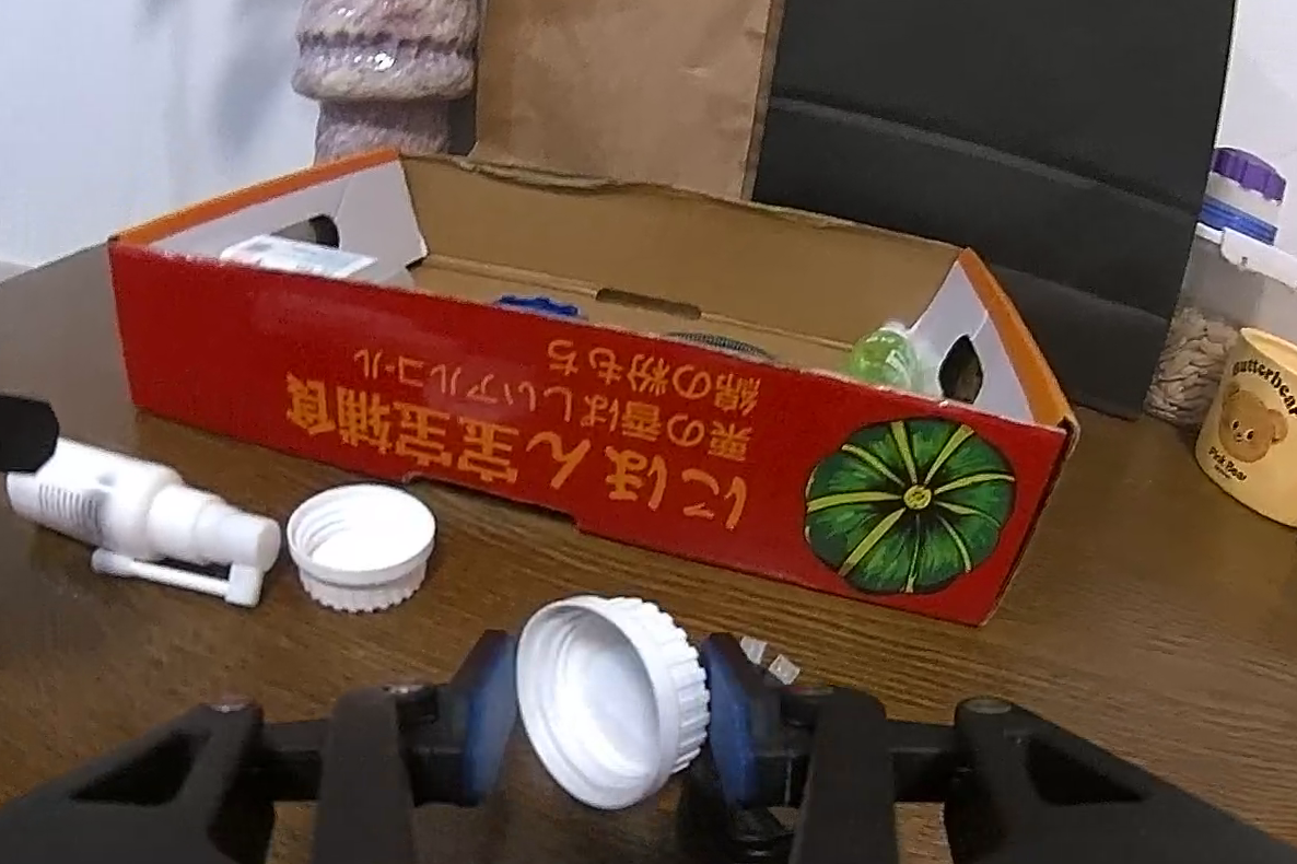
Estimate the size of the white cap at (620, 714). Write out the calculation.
Actual span ~ 3.6 cm
Edges: (573, 597), (652, 794)
Span in pixels = sqrt((652 - 573)**2 + (794 - 597)**2) = 212 px
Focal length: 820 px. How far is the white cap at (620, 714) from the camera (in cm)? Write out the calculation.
Depth = focal length * actual span / span in pixels = 820 * 3.6 / 212 = 13.9 cm
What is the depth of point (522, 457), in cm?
24.4
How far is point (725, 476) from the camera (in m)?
0.227
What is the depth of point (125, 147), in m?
0.740
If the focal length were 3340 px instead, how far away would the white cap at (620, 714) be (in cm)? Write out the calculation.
Depth = focal length * actual span / span in pixels = 3340 * 3.6 / 212 = 56.7 cm
